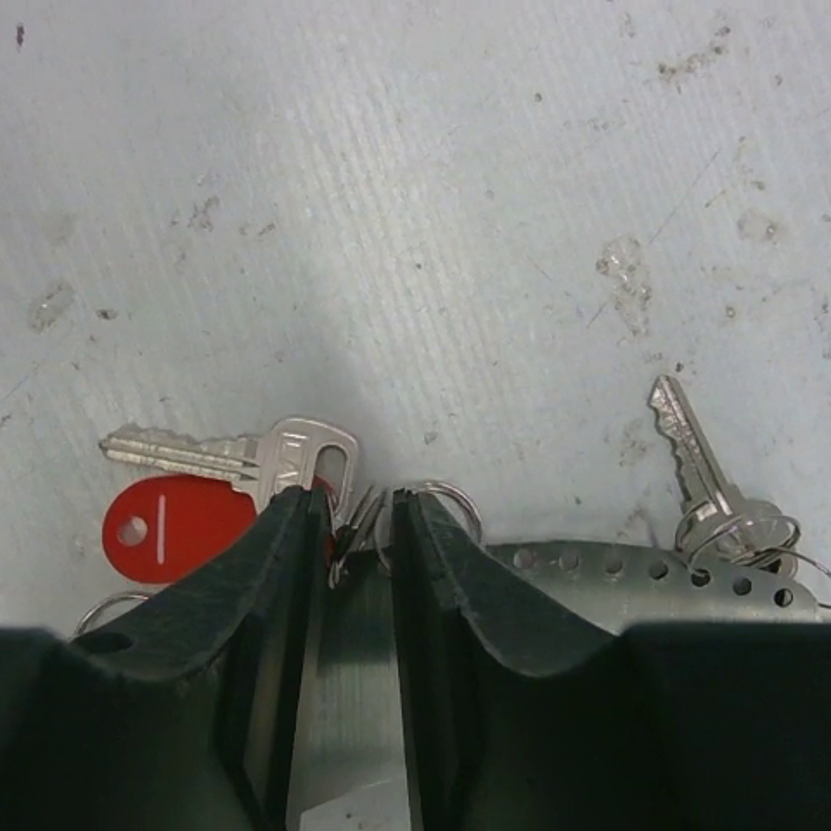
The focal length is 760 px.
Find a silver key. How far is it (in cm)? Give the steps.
Pixel: (262, 463)
Endpoints: (107, 434), (353, 476)
Size in pixels = sqrt((353 - 107)^2 + (476 - 434)^2) = 250 px
Real size ≈ 5.3 cm
Depth = focal length * real size / size in pixels = 760 * 5.3 / 250 = 16.1 cm
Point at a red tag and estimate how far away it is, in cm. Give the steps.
Pixel: (180, 515)
Endpoints: (109, 561), (229, 485)
Size in pixels = sqrt((229 - 109)^2 + (561 - 485)^2) = 142 px
Real size ≈ 3.0 cm
Depth = focal length * real size / size in pixels = 760 * 3.0 / 142 = 16.1 cm
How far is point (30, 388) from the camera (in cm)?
15.7
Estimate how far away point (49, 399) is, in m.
0.157
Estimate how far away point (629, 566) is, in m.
0.165
